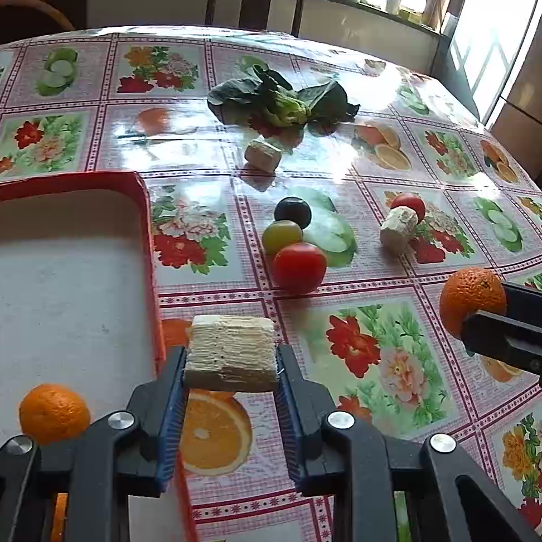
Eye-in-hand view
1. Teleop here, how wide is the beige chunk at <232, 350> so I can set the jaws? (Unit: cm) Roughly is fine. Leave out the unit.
3
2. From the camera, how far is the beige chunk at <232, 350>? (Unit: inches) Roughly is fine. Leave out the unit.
4
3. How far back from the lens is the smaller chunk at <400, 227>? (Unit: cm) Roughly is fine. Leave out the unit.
24
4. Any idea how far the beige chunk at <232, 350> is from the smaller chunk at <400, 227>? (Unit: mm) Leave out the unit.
195
